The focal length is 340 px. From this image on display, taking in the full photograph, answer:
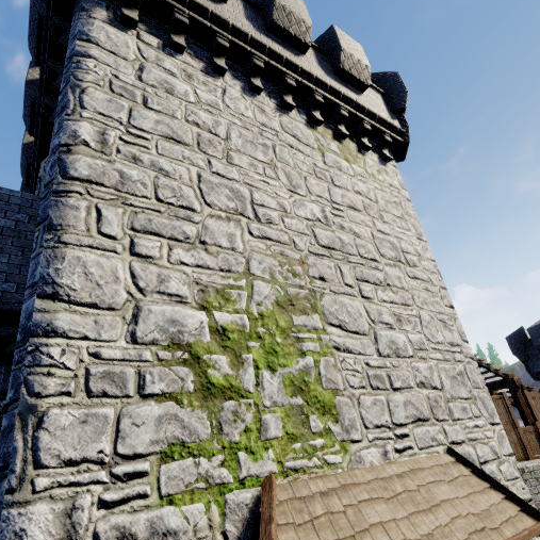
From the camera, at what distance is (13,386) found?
328cm

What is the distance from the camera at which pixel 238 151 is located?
23.0 ft

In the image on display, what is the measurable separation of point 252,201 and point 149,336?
3432 millimetres

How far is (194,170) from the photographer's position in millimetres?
5997

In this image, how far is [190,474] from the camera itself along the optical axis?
11.9 feet

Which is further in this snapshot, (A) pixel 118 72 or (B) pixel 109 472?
(A) pixel 118 72

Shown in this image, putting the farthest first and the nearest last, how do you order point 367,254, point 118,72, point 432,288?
point 432,288, point 367,254, point 118,72

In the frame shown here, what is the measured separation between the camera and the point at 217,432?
4048 millimetres

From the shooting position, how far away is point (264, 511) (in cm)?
374

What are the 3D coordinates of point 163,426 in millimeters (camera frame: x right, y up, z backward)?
(-1221, -1794, -3704)

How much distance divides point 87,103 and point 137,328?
12.3 ft

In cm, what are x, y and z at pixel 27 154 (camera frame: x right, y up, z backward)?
(-855, 403, -1157)

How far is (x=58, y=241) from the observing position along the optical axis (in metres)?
4.04

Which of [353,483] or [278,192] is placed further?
[278,192]

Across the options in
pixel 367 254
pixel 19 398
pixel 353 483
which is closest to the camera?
pixel 19 398

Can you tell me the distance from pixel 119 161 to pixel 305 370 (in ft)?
14.1

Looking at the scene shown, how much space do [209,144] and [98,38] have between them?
262 cm

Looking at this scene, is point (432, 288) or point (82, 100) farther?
point (432, 288)

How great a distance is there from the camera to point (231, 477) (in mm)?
3889

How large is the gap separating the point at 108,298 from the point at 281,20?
9018mm

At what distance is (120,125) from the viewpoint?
5.48 metres

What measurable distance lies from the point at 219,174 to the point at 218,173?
0.09ft

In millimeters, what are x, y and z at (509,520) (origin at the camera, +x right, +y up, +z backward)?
(3824, -4029, -5568)
